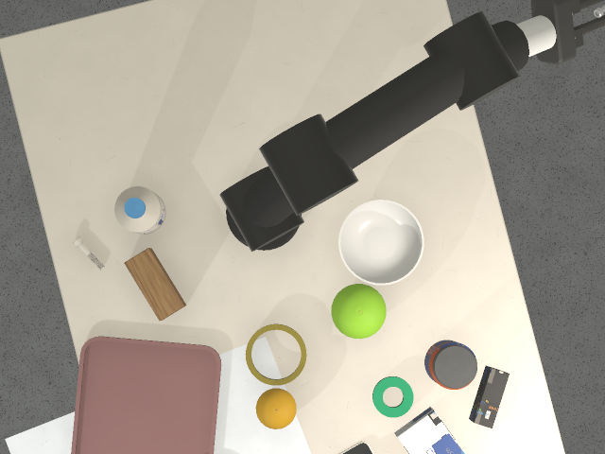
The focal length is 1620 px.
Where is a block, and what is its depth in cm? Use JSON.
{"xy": [155, 284], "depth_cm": 242.3}
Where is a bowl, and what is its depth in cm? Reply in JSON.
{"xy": [381, 242], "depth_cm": 247.7}
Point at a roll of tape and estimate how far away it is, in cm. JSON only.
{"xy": [262, 376], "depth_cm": 244.9}
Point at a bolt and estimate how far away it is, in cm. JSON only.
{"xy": [88, 253], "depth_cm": 246.7}
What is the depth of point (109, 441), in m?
2.466
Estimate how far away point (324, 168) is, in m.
1.952
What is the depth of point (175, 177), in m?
2.484
